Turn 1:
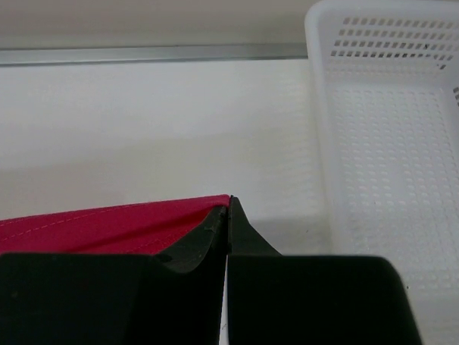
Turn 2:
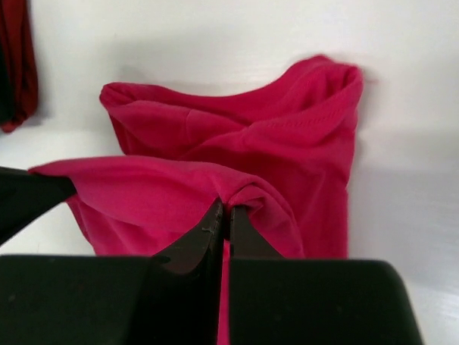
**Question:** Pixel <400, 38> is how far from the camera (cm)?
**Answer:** Depth: 17.9 centimetres.

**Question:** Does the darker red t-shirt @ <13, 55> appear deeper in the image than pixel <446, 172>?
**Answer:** yes

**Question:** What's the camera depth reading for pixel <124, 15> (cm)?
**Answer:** About 26.7 centimetres from the camera.

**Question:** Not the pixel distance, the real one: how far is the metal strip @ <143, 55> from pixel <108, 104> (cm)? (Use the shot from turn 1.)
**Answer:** My estimate is 8.3 centimetres.

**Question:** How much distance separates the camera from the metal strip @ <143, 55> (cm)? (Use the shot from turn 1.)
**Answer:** Looks like 39.3 centimetres.

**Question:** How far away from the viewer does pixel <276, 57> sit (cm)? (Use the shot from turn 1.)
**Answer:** It's 41.2 centimetres away.

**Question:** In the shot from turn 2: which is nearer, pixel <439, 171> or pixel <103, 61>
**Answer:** Pixel <439, 171> is nearer the lens.

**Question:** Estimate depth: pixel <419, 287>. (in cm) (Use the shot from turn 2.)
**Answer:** Approximately 19.4 centimetres.

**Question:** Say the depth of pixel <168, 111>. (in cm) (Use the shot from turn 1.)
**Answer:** 36.8 centimetres, roughly.

